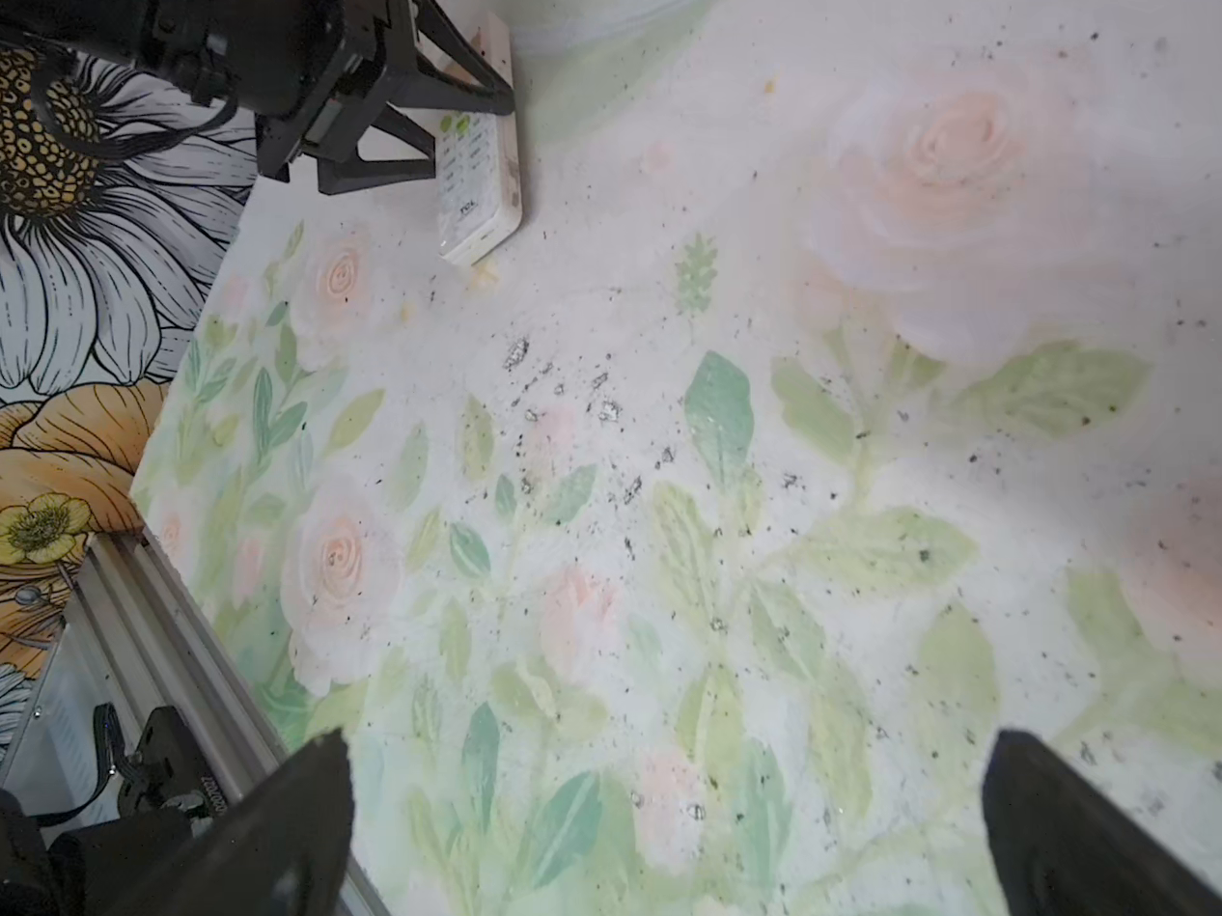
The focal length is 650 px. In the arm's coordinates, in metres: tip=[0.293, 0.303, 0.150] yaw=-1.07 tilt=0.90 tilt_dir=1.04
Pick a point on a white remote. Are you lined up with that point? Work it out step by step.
White remote: pixel (478, 141)
Spot straight below the gripper: (900, 669)
Error right in the image: about -0.194 m
Error up in the image: about 0.245 m
Image right, in the arm's axes = (cos(yaw), sin(yaw)) = (cos(-1.07), sin(-1.07)) = (0.480, -0.877)
Image up, in the arm's axes = (-sin(yaw), cos(yaw)) = (0.877, 0.480)
Move = error right * image right + error up * image up = -0.194 * (0.480, -0.877) + 0.245 * (0.877, 0.480) = (0.122, 0.288) m
Goal = tip + move = (0.293, 0.303) + (0.122, 0.288) = (0.415, 0.591) m
Length of the move = sqrt(0.122^2 + 0.288^2) = 0.313 m
Lined up (within 0.02 m)? 0.313 >= 0.02, so no
